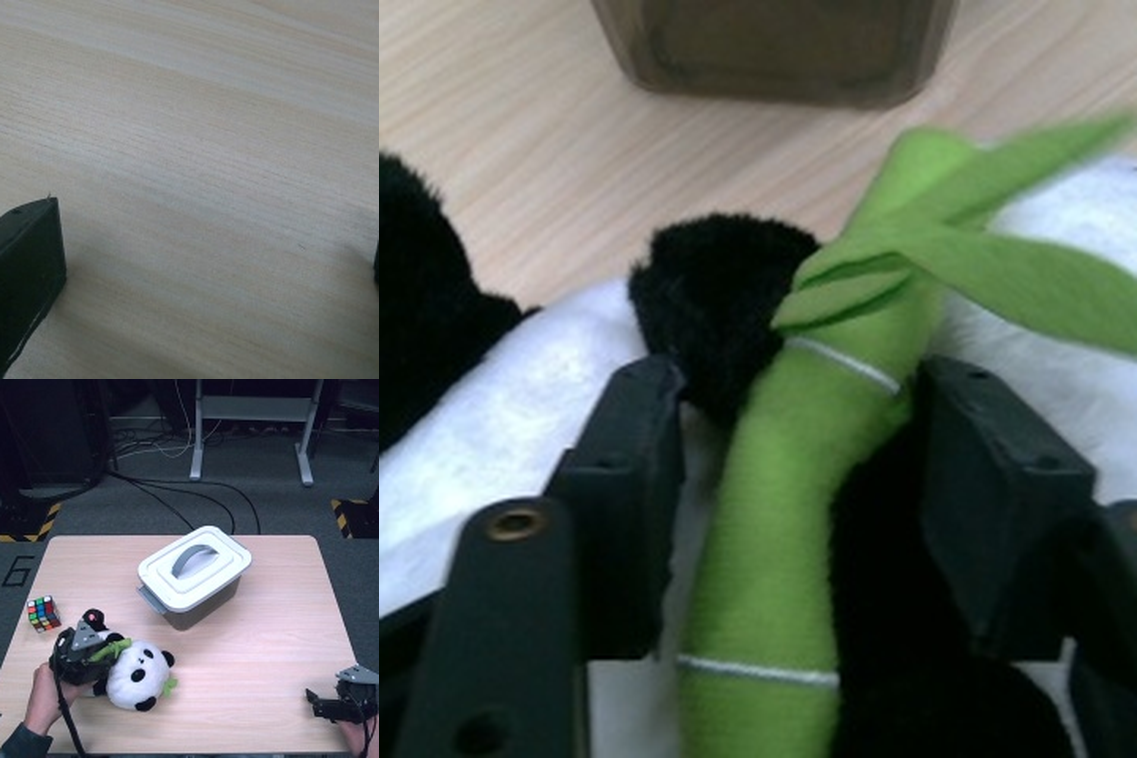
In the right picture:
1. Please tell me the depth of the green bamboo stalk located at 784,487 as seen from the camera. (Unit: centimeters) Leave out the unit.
9.4
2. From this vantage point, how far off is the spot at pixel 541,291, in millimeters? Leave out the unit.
235
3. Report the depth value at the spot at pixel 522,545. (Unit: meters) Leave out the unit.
0.065
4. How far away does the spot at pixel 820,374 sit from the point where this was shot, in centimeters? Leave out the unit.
10.1
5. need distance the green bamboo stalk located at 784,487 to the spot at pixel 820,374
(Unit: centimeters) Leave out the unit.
1.8
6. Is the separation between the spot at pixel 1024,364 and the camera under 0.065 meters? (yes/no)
no
